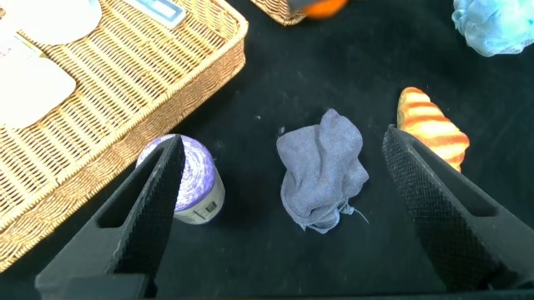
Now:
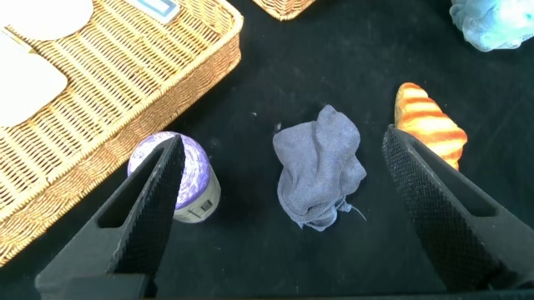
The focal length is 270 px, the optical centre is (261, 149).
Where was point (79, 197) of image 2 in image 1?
[86, 197]
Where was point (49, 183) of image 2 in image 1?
[58, 184]
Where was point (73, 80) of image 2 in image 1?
[81, 83]
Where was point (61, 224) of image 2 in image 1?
[68, 224]
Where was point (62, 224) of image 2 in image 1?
[69, 224]
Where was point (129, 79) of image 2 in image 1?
[136, 83]
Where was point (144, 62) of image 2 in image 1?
[151, 66]
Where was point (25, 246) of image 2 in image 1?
[33, 245]
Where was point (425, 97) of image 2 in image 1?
[427, 102]
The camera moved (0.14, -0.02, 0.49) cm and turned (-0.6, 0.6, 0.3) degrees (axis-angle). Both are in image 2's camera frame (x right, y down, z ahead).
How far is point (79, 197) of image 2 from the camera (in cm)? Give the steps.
Match in image 1: (86, 197)
Lens distortion: small
Without the rotation = (86, 197) rotated by (0.6, -0.6, -0.3) degrees = (83, 195)
Shift in x = 83 - 79 = 4 px, too small to triangulate
Depth by eye ≈ 29.1 cm
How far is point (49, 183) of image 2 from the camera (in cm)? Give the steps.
Match in image 1: (58, 184)
Lens distortion: small
Without the rotation = (58, 184) rotated by (0.6, -0.6, -0.3) degrees = (54, 182)
Shift in x = 54 - 49 = 5 px, too small to triangulate
Depth by eye ≈ 23.9 cm
